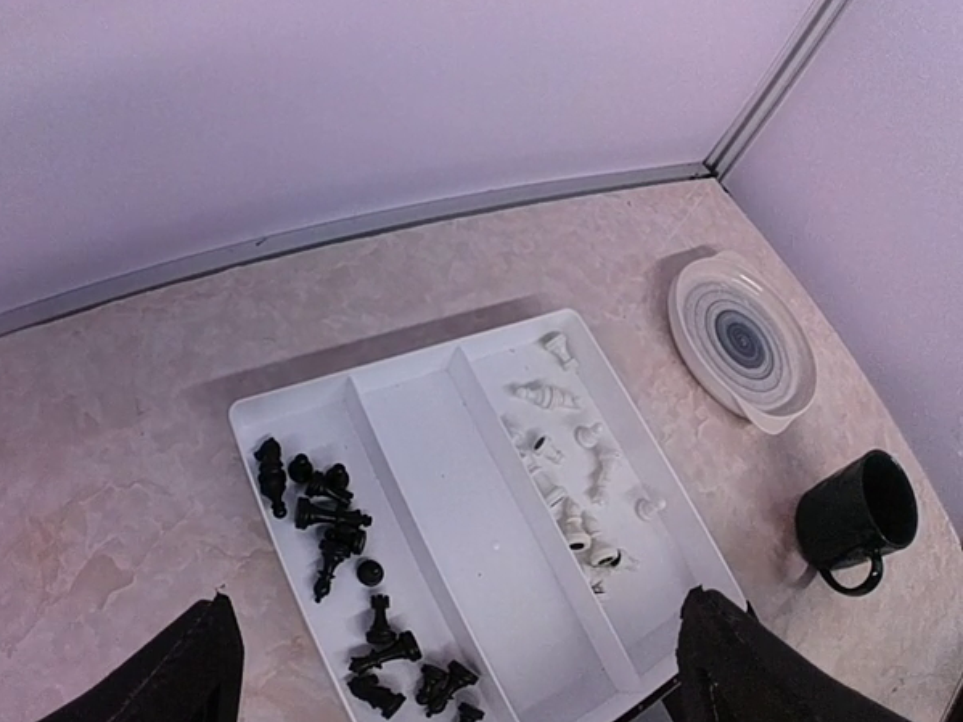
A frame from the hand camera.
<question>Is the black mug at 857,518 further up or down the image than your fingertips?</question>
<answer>Up</answer>
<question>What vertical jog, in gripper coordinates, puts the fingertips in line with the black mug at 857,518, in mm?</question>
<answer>Down by 187 mm</answer>
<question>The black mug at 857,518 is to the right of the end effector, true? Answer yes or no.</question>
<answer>Yes</answer>
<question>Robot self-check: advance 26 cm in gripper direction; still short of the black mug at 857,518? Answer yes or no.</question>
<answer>No</answer>
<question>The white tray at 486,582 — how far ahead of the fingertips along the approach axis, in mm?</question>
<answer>About 176 mm</answer>
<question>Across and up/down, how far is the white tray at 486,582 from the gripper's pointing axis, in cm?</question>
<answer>Right by 2 cm, down by 19 cm</answer>
